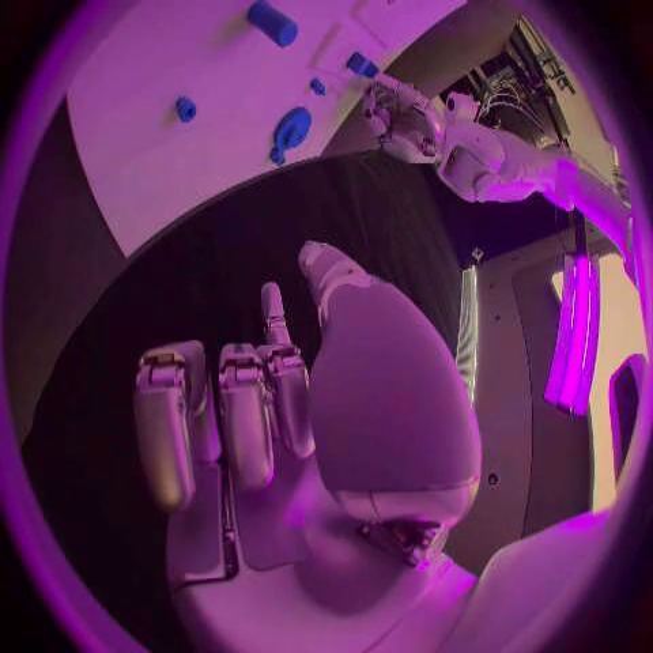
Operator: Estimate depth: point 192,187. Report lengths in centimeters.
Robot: 15.6 centimeters
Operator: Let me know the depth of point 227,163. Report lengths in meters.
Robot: 0.175 meters
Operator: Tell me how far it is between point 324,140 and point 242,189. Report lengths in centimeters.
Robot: 18.3 centimeters
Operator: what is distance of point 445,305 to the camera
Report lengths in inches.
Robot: 58.3 inches
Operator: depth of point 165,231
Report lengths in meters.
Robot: 0.168 meters
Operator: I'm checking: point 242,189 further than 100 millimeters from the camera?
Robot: yes
